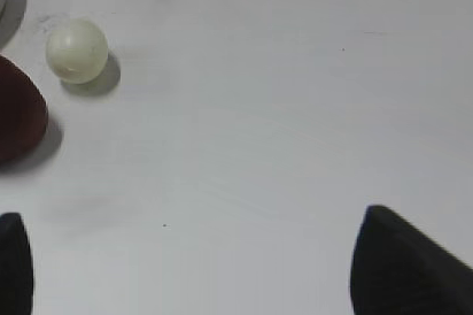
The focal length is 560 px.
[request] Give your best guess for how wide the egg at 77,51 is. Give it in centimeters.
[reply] 4.6 centimeters wide.
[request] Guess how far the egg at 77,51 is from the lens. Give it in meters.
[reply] The egg at 77,51 sits about 0.403 meters away.
